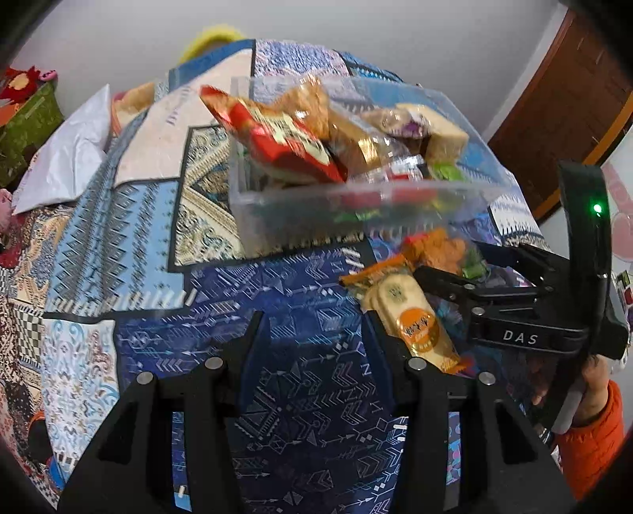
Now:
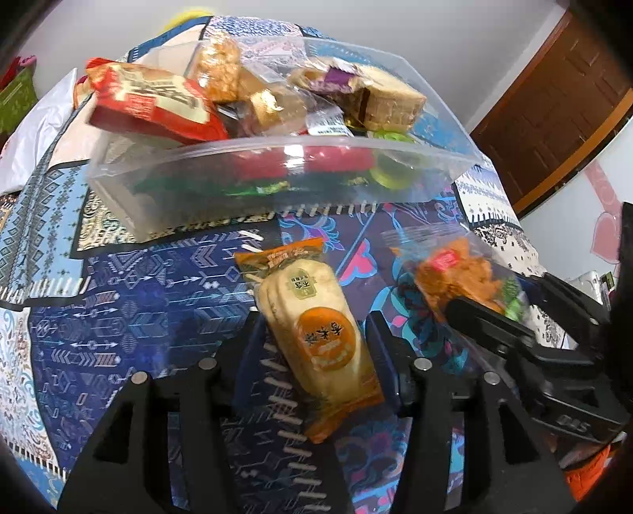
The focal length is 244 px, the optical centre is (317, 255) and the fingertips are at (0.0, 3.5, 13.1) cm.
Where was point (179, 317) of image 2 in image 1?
[303, 319]
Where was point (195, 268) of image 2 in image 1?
[310, 279]
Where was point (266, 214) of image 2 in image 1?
[358, 235]
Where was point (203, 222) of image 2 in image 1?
[307, 241]
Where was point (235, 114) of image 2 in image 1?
[333, 150]
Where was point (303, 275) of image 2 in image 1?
[396, 287]
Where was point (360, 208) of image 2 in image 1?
[423, 228]
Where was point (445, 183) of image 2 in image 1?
[483, 205]
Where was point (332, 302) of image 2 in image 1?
[419, 304]
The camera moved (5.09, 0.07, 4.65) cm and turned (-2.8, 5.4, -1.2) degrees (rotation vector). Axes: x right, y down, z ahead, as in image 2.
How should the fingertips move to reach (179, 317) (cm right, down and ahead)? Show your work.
Same point in image 1: (303, 319)
Lens distortion: too large to triangulate
Estimated depth ≈ 11.7 cm
Right of the camera ≈ -7.7 cm
Down from the camera ≈ 3.5 cm
Offset = (right, down, depth) - fingertips = (-7.7, 3.5, 11.7) - (0.0, 3.5, 13.1) = (-7.7, 0.0, -1.4) cm
Would the fingertips close on that exact spot? no
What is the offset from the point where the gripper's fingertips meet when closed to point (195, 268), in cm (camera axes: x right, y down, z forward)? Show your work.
Same point in image 1: (310, 279)
Lens distortion: too large to triangulate
Estimated depth ≈ 13.4 cm
Right of the camera ≈ -7.4 cm
Down from the camera ≈ 0.8 cm
Offset = (right, down, depth) - fingertips = (-7.4, 0.8, 13.4) - (0.0, 3.5, 13.1) = (-7.4, -2.7, 0.3) cm
Would the fingertips close on that exact spot? no
